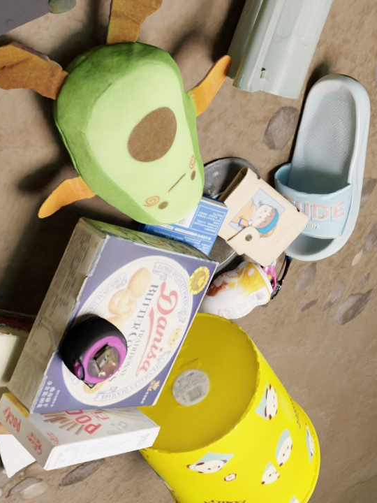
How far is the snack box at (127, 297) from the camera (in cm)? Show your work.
Edge pixels: (144, 232), (67, 411)
Physical span ~ 19.6 cm
Apparent span = sqrt((144 - 67)**2 + (411 - 232)**2) = 195 px
Focal length ~ 640 px
Distance from the camera = focal length * physical span / apparent span = 640 * 19.6 / 195 = 64.3 cm
